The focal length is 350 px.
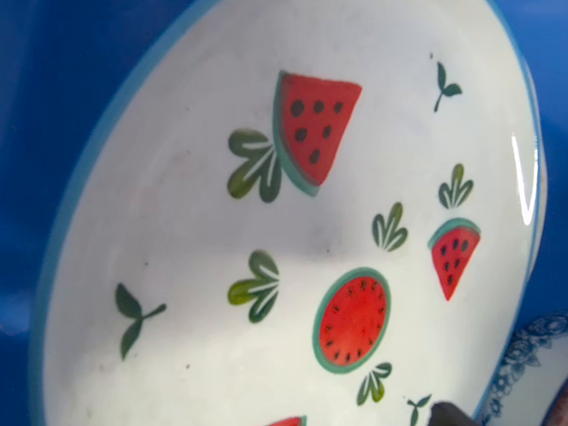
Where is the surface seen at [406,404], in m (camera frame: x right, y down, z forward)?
(0.051, 0.076, 0.152)

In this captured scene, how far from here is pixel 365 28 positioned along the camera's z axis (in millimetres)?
107

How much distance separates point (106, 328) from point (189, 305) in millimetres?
24

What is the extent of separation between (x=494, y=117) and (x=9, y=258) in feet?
0.616

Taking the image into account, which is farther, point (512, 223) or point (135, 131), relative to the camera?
point (512, 223)

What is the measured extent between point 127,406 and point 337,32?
0.360 ft

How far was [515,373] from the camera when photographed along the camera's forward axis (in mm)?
175

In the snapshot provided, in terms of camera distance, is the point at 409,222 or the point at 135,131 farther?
the point at 409,222

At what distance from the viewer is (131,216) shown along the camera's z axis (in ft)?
0.257

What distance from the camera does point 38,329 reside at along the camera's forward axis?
6.7 centimetres

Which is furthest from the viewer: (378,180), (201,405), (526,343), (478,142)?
(526,343)

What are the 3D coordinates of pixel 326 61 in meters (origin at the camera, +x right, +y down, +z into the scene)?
(0.011, -0.040, 0.103)

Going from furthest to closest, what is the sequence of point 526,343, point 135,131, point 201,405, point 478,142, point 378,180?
point 526,343 > point 478,142 > point 378,180 > point 201,405 > point 135,131

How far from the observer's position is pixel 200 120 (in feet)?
0.280

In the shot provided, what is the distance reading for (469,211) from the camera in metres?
0.158

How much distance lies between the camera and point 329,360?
5.01 inches

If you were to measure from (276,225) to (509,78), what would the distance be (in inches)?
4.44

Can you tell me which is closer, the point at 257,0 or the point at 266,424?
the point at 257,0

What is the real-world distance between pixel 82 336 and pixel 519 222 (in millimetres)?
184

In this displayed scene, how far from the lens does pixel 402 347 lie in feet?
0.486

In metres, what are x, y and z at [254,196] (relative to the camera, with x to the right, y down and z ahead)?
(-0.009, -0.004, 0.100)

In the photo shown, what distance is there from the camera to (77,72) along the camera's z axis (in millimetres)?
107

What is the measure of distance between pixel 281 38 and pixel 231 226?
48 mm
